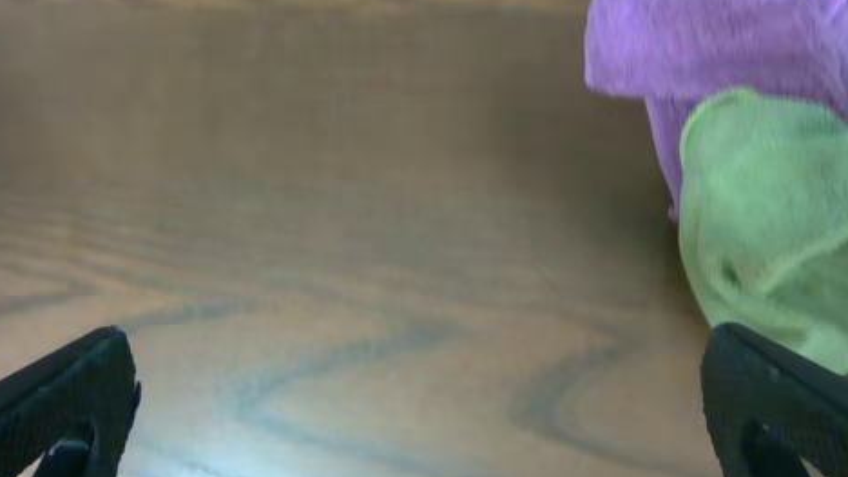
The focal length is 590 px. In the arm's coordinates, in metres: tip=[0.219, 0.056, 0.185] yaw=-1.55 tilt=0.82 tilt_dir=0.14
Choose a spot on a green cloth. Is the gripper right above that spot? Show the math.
Green cloth: pixel (839, 211)
Spot straight below the gripper: (463, 385)
Offset right in the image ≈ 0.132 m
Offset up in the image ≈ 0.054 m
Image right, in the arm's axes = (cos(yaw), sin(yaw)) = (cos(-1.55), sin(-1.55)) = (0.021, -1.000)
Image up, in the arm's axes = (-sin(yaw), cos(yaw)) = (1.000, 0.021)
Move = offset right × image right + offset up × image up = 0.132 × (0.021, -1.000) + 0.054 × (1.000, 0.021) = (0.057, -0.131) m
Target = tip + move = (0.219, 0.056) + (0.057, -0.131) = (0.276, -0.075) m
Length of the move = √(0.057² + (-0.131)²) = 0.143 m
Lined up (within 0.02 m)? 0.143 ≥ 0.02, so no
